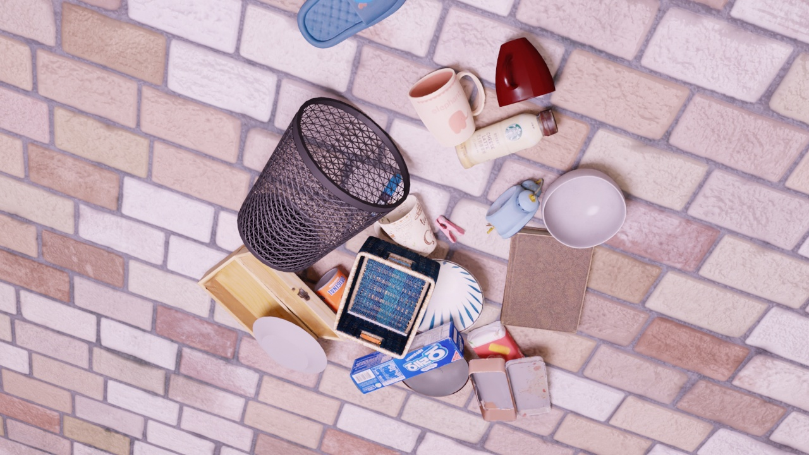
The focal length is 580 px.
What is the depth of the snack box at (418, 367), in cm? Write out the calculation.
Opposite edges: (354, 383), (463, 341)
True size ~ 22.5 cm
Size in the image = sqrt((463 - 354)**2 + (383 - 341)**2) = 117 px
Depth = focal length * true size / size in the image = 580 * 22.5 / 117 = 111.5 cm
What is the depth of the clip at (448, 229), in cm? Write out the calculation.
Opposite edges: (435, 219), (457, 239)
True size ~ 5.4 cm
Size in the image = sqrt((457 - 435)**2 + (239 - 219)**2) = 30 px
Depth = focal length * true size / size in the image = 580 * 5.4 / 30 = 104.4 cm
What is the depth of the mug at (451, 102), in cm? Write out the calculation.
Opposite edges: (427, 74), (471, 136)
True size ~ 12.1 cm
Size in the image = sqrt((471 - 427)**2 + (136 - 74)**2) = 76 px
Depth = focal length * true size / size in the image = 580 * 12.1 / 76 = 92.3 cm
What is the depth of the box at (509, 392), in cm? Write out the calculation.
Opposite edges: (472, 384), (548, 384)
True size ~ 15.6 cm
Size in the image = 548 - 472 = 76 px
Depth = focal length * true size / size in the image = 580 * 15.6 / 76 = 119.1 cm
